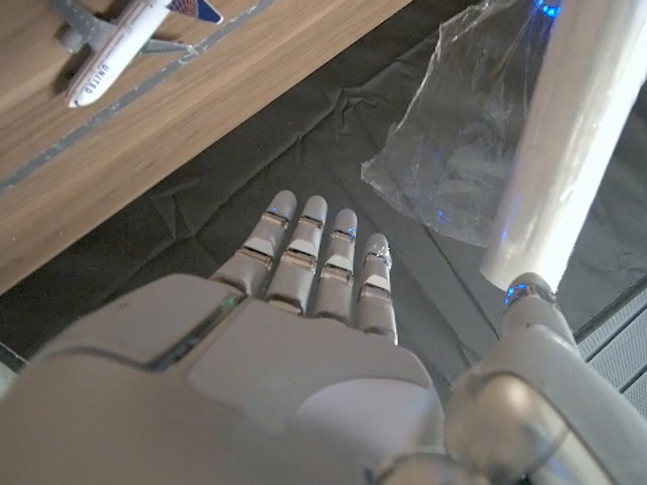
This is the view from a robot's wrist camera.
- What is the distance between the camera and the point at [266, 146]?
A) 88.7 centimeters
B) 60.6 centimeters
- B
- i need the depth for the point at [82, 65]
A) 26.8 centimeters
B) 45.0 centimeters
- A
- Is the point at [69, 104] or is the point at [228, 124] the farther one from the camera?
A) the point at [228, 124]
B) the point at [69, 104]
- A
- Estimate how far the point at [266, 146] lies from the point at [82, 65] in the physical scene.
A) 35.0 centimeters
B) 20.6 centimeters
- A
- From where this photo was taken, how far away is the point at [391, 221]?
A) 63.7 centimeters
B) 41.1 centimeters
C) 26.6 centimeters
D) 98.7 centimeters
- A
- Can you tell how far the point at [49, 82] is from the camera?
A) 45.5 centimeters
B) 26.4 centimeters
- B
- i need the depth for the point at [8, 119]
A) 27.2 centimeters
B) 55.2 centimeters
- A
